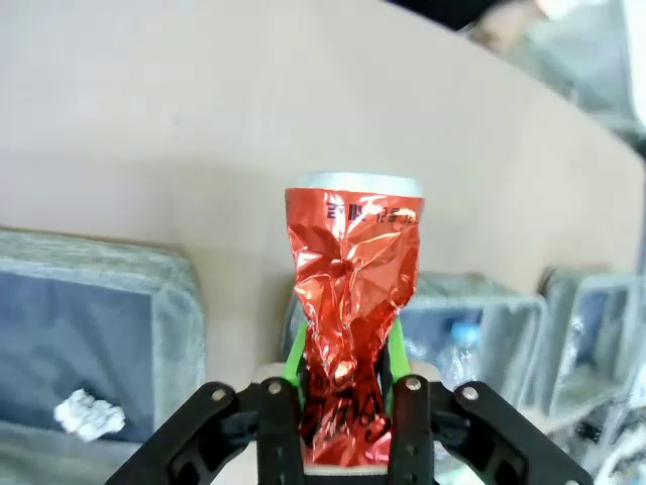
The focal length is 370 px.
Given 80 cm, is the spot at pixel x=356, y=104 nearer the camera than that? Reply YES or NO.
YES
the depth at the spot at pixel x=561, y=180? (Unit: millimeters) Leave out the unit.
457
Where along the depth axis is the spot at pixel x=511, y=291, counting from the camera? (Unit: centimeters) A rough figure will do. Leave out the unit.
36
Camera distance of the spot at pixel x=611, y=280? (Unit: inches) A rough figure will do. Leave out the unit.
18
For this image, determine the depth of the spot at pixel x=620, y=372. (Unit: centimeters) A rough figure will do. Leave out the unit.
52
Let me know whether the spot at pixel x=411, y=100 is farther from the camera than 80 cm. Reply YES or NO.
NO
